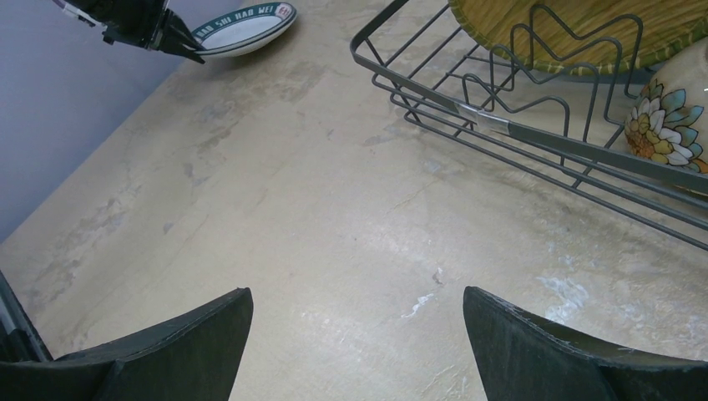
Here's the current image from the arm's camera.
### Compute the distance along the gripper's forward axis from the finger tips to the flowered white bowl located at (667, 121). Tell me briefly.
Something like 111 millimeters.

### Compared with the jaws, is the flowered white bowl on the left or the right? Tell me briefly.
Right.

